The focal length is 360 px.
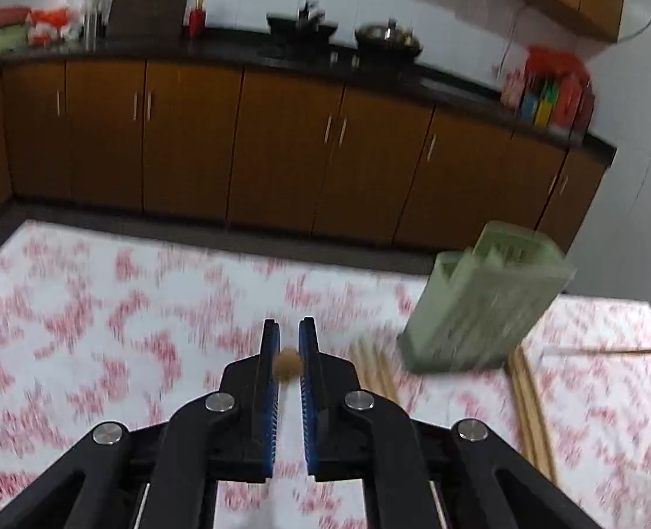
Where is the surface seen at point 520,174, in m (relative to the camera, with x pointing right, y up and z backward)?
(0.951, 0.410, -1.540)

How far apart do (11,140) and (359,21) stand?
1.821m

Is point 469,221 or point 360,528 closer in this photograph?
point 360,528

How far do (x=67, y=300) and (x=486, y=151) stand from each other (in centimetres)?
161.0

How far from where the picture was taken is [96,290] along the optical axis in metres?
0.325

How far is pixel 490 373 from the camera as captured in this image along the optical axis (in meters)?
0.369

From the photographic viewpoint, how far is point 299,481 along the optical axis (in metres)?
0.236

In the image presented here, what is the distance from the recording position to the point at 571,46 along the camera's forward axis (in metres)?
1.646

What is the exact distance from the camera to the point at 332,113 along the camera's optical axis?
130.9 cm

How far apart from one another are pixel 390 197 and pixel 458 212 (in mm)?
359

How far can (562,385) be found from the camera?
14.61 inches

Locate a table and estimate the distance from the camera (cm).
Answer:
(55, 328), 27.0 cm

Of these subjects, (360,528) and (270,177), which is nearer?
(360,528)

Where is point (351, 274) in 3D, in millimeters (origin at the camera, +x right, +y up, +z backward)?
(33, -12, -451)

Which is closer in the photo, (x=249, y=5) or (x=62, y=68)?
(x=62, y=68)

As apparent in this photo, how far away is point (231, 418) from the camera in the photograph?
74mm

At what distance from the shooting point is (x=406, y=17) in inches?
61.31

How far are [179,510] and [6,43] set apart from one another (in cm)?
219.7
